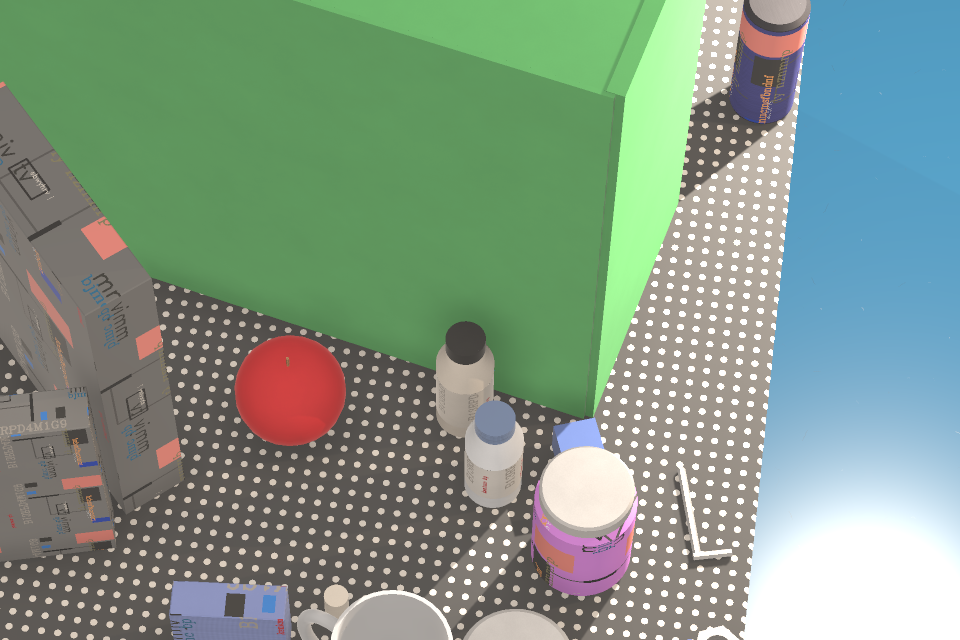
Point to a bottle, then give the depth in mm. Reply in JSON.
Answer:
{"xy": [493, 455], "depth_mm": 2036}

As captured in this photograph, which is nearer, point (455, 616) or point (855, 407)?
point (455, 616)

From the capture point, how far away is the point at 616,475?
199.3 cm

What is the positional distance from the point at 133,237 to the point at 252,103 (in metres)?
0.263

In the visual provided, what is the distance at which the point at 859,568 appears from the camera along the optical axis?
276.3cm

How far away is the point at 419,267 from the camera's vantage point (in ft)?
6.692

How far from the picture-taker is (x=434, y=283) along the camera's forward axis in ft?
6.729

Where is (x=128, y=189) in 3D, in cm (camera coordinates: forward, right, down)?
(209.8, -26.6, -9.9)

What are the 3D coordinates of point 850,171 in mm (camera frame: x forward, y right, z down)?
(3008, 402, -161)

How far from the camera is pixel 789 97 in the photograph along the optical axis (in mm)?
2263

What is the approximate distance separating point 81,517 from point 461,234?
349mm

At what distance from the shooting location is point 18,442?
1.921 meters

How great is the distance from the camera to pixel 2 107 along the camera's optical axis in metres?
1.928

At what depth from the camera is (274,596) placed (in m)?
1.982

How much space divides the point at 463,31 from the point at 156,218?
16.16 inches

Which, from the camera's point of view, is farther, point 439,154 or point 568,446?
point 568,446

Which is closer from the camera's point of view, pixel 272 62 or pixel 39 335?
pixel 272 62

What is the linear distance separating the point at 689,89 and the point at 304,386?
365mm

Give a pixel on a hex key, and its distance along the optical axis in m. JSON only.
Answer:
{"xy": [692, 524], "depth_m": 2.090}
